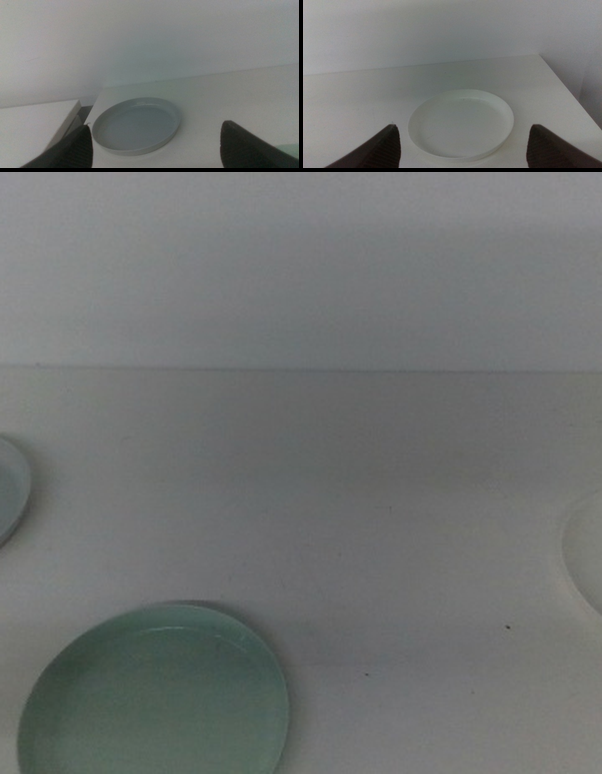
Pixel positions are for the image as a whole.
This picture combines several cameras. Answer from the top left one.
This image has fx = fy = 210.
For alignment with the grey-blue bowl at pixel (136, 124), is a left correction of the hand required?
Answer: yes
